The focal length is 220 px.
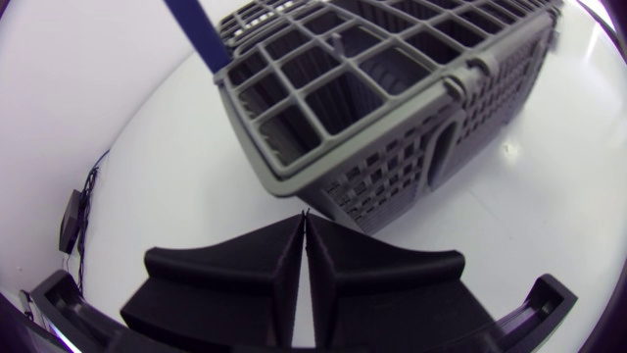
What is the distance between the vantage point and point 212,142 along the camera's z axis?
262 millimetres

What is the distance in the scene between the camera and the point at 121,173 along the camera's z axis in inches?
14.18

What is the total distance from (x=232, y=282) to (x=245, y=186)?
17.7 centimetres

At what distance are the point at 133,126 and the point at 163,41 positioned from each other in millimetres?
228

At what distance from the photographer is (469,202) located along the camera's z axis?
12.5 centimetres

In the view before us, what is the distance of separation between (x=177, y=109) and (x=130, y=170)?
6.30 inches

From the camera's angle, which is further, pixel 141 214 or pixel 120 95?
pixel 120 95

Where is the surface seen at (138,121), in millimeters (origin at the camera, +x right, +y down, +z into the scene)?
(-418, -98, 440)

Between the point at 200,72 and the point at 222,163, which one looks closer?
the point at 222,163

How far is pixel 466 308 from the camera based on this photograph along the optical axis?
2.8 cm

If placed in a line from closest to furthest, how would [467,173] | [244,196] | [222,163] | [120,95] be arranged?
[467,173] → [244,196] → [222,163] → [120,95]

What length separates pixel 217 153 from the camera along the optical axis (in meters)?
0.25

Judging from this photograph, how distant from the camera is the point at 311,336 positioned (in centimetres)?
12.3

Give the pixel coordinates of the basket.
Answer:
(393, 108)

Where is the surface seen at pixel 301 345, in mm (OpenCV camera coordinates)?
(-2, 137, 122)

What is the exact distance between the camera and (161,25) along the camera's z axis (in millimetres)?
384

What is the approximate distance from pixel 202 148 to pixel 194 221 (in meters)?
0.10

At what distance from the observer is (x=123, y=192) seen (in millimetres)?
320
